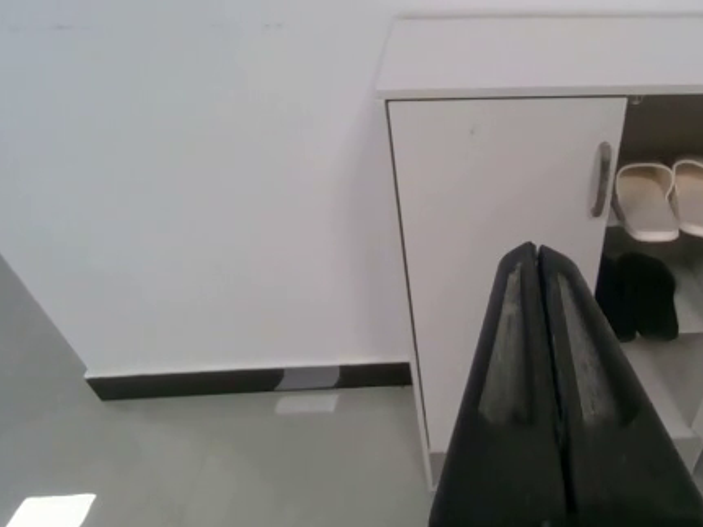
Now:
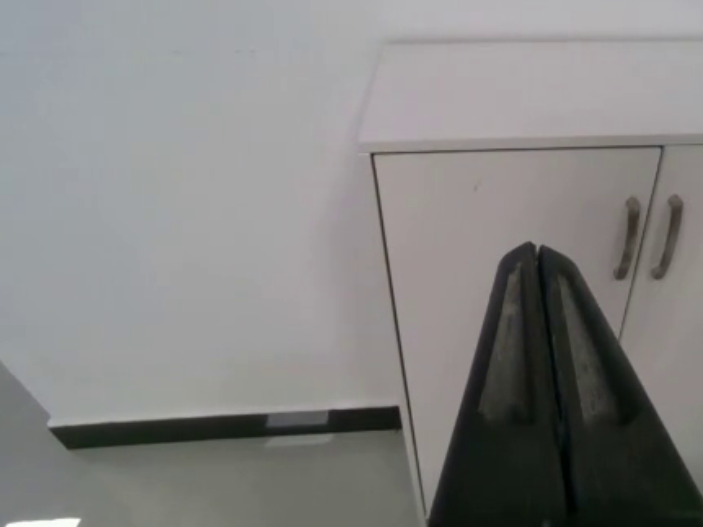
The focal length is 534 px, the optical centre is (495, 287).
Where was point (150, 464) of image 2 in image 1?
[177, 414]
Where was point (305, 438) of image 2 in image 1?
[319, 392]
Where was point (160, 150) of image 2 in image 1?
[197, 115]
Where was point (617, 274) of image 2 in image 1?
[594, 213]
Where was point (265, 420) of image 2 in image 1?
[281, 374]
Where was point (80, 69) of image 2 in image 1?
[132, 41]
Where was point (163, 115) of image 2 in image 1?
[201, 83]
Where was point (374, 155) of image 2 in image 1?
[388, 102]
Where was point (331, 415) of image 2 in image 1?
[343, 370]
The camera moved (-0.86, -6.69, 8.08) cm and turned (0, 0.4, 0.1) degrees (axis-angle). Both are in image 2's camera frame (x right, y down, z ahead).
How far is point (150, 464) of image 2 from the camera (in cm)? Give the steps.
In image 1: (177, 414)
Lens distortion: small
Without the rotation = (177, 414) rotated by (0, -0.4, -0.1) degrees = (172, 415)
Disparity in y = 415 - 464 = -49 px
Pixels from centre = 415 - 287 = 128 px
Depth = (focal length × move down - pixels from centre × move ahead) / disparity = (534 × (-6.69) - 128 × 8.08) / (-49) = (-3572.46 - 1034.24) / (-49) = -4606.7 / (-49) = 94.0 cm
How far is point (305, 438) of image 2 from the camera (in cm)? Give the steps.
In image 1: (319, 392)
Lens distortion: small
Without the rotation = (319, 392) rotated by (0, -0.4, -0.1) degrees = (315, 393)
Disparity in y = 393 - 438 = -45 px
Pixels from centre = 393 - 287 = 106 px
Depth = (focal length × move down - pixels from centre × move ahead) / disparity = (534 × (-6.69) - 106 × 8.08) / (-45) = (-3572.46 - 856.48) / (-45) = -4428.94 / (-45) = 98.4 cm
